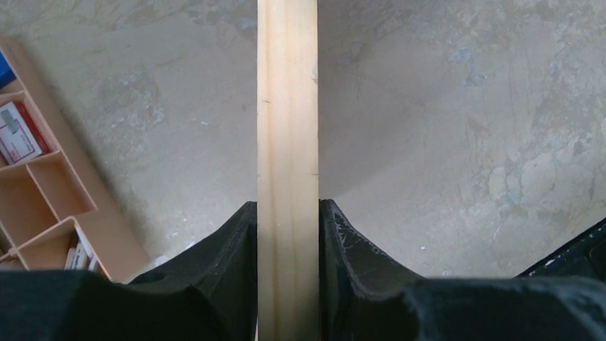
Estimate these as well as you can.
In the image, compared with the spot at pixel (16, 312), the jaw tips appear higher.
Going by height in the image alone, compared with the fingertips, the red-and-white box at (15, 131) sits higher.
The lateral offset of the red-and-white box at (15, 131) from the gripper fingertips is 32.5 cm left.
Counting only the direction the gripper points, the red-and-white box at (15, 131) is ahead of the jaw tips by 19.7 cm.
